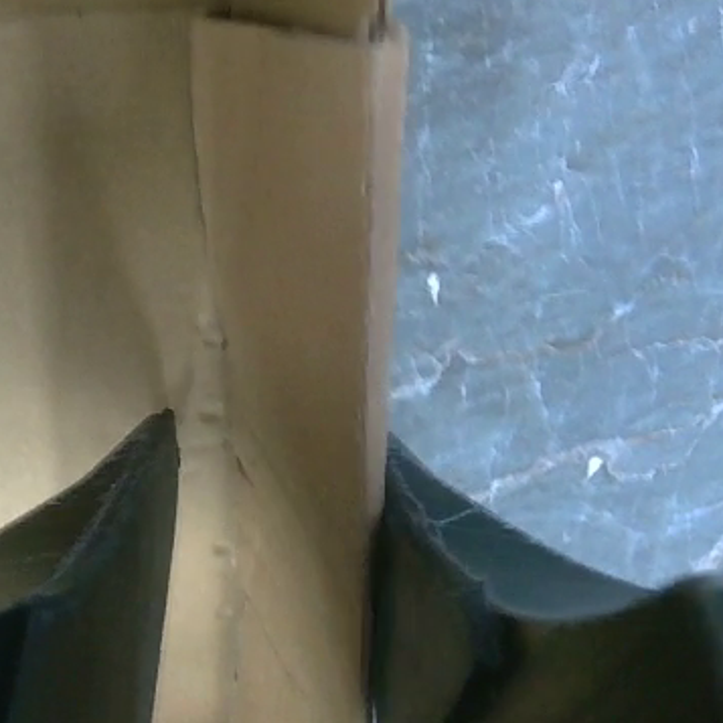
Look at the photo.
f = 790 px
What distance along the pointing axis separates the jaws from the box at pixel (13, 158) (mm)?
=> The box at pixel (13, 158) is 19 mm ahead.
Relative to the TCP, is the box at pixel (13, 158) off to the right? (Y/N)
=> N
